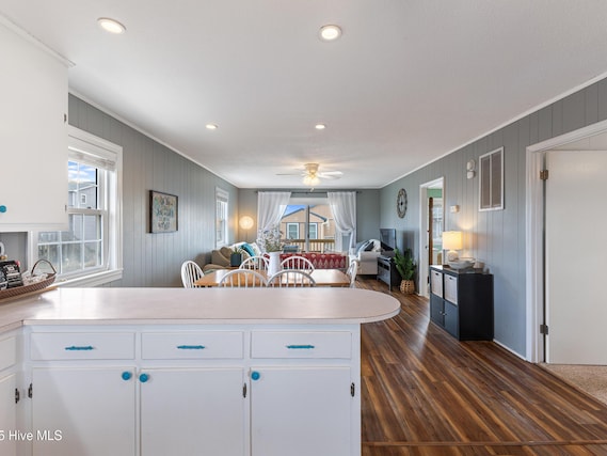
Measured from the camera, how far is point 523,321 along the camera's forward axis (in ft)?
10.0

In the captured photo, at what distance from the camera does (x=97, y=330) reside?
1.43 m

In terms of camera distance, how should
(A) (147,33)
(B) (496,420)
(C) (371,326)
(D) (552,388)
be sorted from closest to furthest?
(A) (147,33) → (B) (496,420) → (D) (552,388) → (C) (371,326)

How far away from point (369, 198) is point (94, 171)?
704 centimetres

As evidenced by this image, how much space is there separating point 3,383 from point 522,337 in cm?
386

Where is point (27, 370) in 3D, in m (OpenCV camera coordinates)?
(-1.24, 0.64, 1.43)

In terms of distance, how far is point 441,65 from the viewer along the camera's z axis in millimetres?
2065

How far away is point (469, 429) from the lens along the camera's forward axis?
1991 millimetres

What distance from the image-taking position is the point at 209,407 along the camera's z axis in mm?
1429

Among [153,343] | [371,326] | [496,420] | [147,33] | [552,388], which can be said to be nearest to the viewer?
[153,343]

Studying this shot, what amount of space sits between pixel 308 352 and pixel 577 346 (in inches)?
117

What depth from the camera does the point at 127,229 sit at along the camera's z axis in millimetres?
3247

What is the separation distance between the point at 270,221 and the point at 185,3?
7293 millimetres

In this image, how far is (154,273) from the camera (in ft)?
12.6

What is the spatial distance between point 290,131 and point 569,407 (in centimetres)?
344

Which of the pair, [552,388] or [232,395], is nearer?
[232,395]

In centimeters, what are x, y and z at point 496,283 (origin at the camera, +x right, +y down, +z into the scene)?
(217, 62, 349)

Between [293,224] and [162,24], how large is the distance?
759 cm

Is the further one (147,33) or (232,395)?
(147,33)

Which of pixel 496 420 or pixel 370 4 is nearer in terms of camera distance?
pixel 370 4

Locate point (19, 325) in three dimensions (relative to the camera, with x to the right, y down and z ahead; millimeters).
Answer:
(-1258, 431, 1406)

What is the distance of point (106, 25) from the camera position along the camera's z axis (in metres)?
1.67

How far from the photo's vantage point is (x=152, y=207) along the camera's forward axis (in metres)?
3.70
